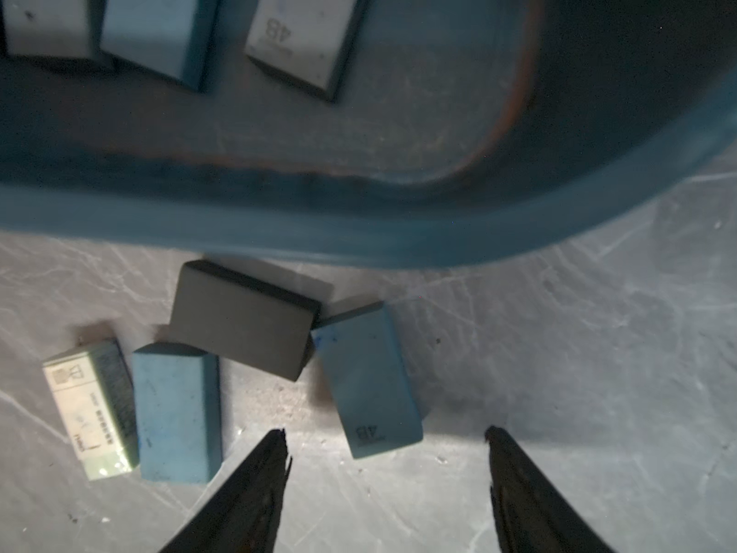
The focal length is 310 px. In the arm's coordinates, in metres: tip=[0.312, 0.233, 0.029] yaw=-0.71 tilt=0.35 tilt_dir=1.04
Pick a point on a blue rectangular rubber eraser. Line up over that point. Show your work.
Blue rectangular rubber eraser: at (366, 378)
Going straight down, the gripper lands at: (390, 433)
Offset right in the picture ≈ -0.009 m
Offset up in the picture ≈ 0.018 m
Picture right, in the arm's axes = (cos(yaw), sin(yaw)) = (cos(-0.71), sin(-0.71)) = (0.758, -0.652)
Picture up, in the arm's axes = (-sin(yaw), cos(yaw)) = (0.652, 0.758)
Move = offset right × picture right + offset up × picture up = -0.009 × (0.758, -0.652) + 0.018 × (0.652, 0.758) = (0.005, 0.020) m
Target = tip + move = (0.312, 0.233) + (0.005, 0.020) = (0.317, 0.253) m
Length of the move = √(0.005² + 0.020²) = 0.021 m
Lined up before the move (within 0.02 m)? 0.021 ≥ 0.02, so no
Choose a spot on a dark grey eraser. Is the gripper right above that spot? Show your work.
Dark grey eraser: at (242, 320)
Going straight down, the gripper lands at: (390, 433)
Offset right in the picture ≈ -0.048 m
Offset up in the picture ≈ 0.034 m
Picture right, in the arm's axes = (cos(yaw), sin(yaw)) = (cos(-0.71), sin(-0.71)) = (0.758, -0.652)
Picture up, in the arm's axes = (-sin(yaw), cos(yaw)) = (0.652, 0.758)
Move = offset right × picture right + offset up × picture up = -0.048 × (0.758, -0.652) + 0.034 × (0.652, 0.758) = (-0.014, 0.057) m
Target = tip + move = (0.312, 0.233) + (-0.014, 0.057) = (0.298, 0.290) m
Length of the move = √((-0.014)² + 0.057²) = 0.059 m
Lined up (within 0.02 m)? 0.059 ≥ 0.02, so no
